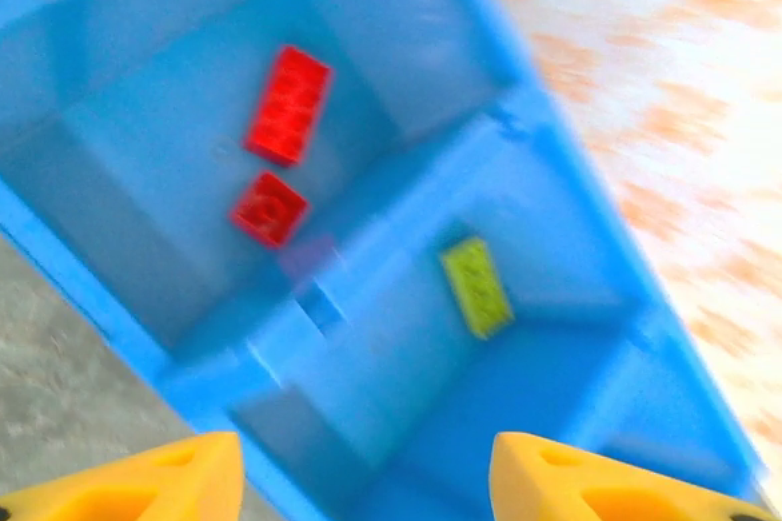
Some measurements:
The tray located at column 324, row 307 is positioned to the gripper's left.
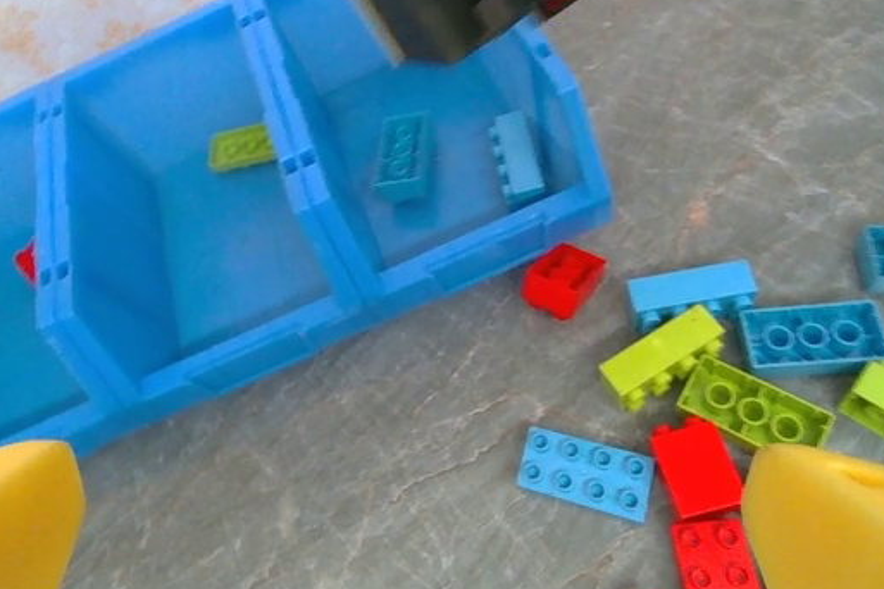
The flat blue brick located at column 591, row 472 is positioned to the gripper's right.
